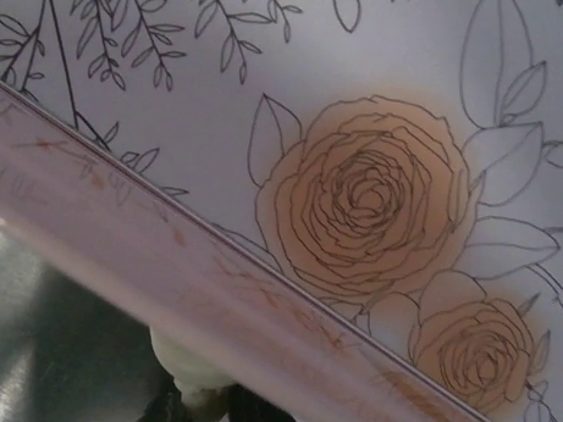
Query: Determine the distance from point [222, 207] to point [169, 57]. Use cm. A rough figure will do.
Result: ~3cm
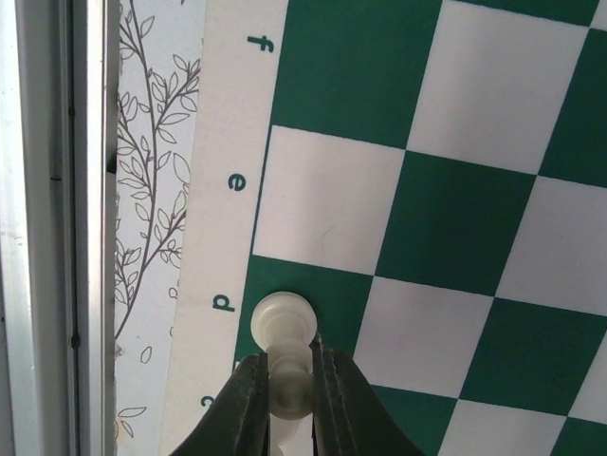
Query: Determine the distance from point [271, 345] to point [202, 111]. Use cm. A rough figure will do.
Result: ~6cm
